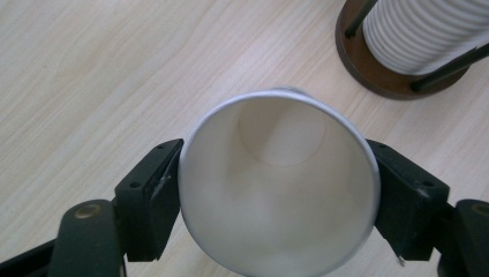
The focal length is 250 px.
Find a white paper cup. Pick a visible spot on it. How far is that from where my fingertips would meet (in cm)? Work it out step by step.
Where the fingertips would meet: pixel (266, 155), depth ~ 11.4 cm
White paper cup: pixel (279, 185), depth ~ 12.6 cm
Forward = object depth - fingertip depth = 12.6 - 11.4 = 1.2 cm
Right of the fingertips ~ 0.8 cm
Down from the fingertips ~ 1.6 cm
Total distance = sqrt(forward**2 + right**2 + down**2) = sqrt(1.2**2 + 0.8**2 + 1.6**2) = 2.2 cm
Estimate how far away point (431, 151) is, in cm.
19.4
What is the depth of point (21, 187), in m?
0.187
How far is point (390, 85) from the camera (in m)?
0.190
